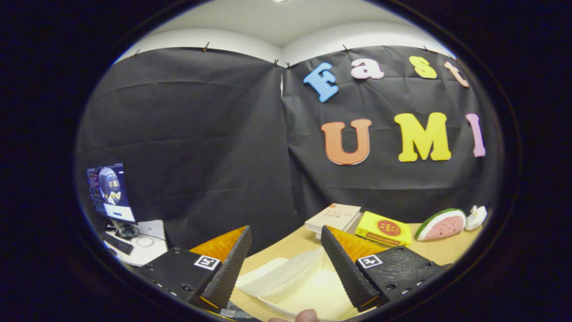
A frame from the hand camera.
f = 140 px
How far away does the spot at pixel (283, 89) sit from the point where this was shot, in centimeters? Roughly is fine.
about 103 cm
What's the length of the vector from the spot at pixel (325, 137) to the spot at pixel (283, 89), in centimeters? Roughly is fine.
about 57 cm
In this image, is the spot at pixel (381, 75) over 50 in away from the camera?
no
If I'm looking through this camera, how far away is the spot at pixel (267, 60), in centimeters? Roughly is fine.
about 90 cm
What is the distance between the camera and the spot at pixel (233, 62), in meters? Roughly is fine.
about 0.70 m
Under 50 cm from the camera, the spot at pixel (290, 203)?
no
